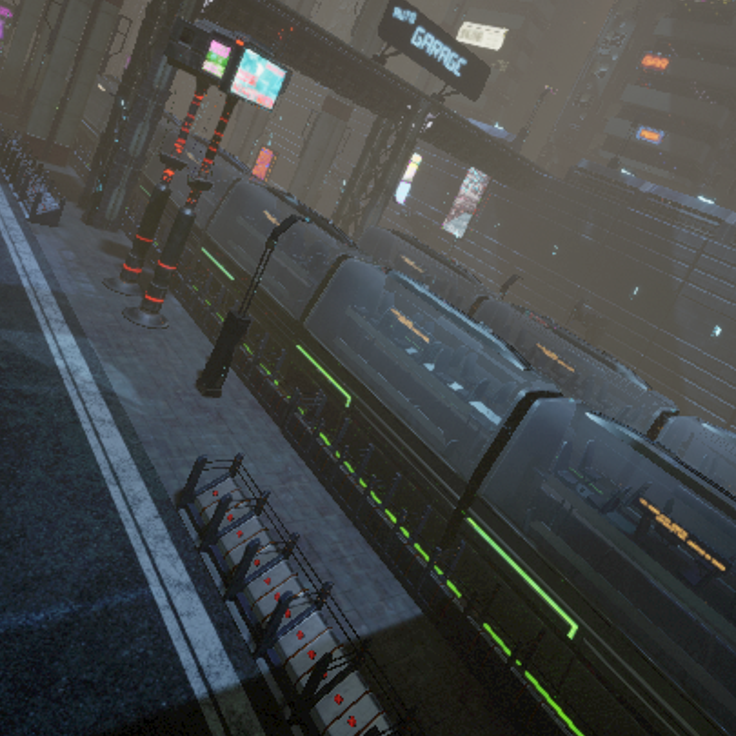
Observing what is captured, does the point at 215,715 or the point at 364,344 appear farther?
the point at 364,344

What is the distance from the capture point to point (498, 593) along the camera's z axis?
41.7 ft

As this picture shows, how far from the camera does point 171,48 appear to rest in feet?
59.8

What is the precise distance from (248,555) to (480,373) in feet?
45.5

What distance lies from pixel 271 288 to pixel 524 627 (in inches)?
568

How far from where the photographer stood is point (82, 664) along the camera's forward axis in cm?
941

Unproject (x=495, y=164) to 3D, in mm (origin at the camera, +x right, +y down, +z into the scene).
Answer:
(8582, -13747, 36896)

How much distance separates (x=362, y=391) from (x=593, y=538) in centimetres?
717

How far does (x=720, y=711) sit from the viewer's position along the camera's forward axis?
460 inches

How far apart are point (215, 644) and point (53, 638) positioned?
231cm

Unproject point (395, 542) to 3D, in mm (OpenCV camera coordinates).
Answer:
(699, 3803, 13768)

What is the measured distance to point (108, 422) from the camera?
1451cm

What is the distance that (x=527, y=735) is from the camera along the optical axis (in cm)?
1110

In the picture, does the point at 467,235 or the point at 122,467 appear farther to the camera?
the point at 467,235

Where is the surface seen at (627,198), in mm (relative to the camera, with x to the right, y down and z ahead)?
(17411, -11310, 36020)

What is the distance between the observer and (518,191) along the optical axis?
41.8 m

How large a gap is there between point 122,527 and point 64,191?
75.8ft

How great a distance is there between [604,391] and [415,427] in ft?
27.0

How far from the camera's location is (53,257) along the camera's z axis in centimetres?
2162

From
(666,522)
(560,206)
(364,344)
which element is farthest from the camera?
(560,206)

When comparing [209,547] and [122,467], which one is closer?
[209,547]

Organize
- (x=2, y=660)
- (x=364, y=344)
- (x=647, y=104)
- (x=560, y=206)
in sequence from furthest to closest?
(x=647, y=104) → (x=560, y=206) → (x=364, y=344) → (x=2, y=660)

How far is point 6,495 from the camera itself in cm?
1153
